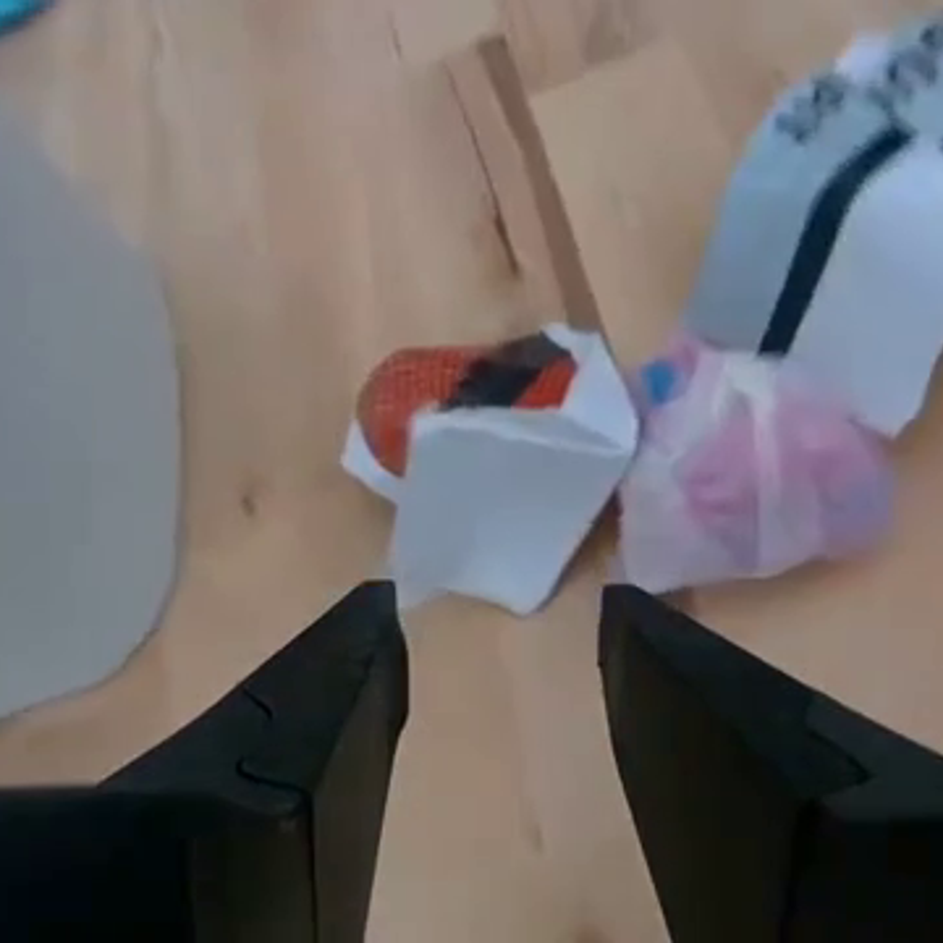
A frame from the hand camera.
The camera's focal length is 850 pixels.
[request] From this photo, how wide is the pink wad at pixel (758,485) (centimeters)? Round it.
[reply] 4 centimeters
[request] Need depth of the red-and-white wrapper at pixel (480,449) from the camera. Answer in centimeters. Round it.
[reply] 17 centimeters
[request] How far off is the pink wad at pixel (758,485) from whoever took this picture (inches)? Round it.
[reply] 6 inches
